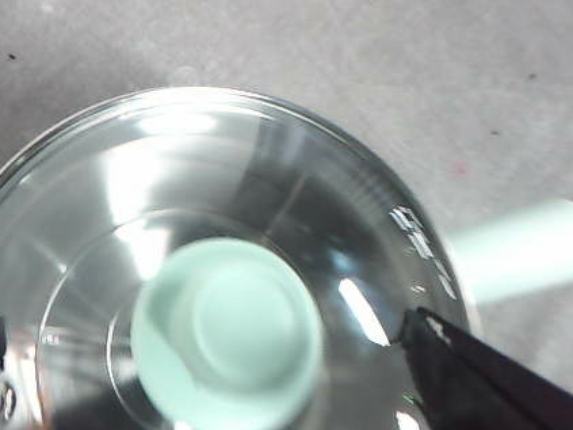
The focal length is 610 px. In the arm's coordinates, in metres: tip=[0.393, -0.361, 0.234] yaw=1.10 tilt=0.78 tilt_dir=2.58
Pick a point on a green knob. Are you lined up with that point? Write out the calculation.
Green knob: at (230, 334)
Spot straight below the gripper: (206, 341)
Offset right in the picture ≈ 0.006 m
Offset up in the picture ≈ 0.001 m
Picture right, in the arm's axes = (cos(yaw), sin(yaw)) = (cos(1.10), sin(1.10)) = (0.454, 0.891)
Picture up, in the arm's axes = (-sin(yaw), cos(yaw)) = (-0.891, 0.454)
Move = offset right · picture right + offset up · picture up = 0.006 · (0.454, 0.891) + 0.001 · (-0.891, 0.454) = (0.002, 0.006) m
New position = tip + move = (0.393, -0.361) + (0.002, 0.006) = (0.395, -0.355) m
Length of the move = √(0.002² + 0.006²) = 0.006 m
Lined up (within 0.02 m)? 0.006 < 0.02, so yes
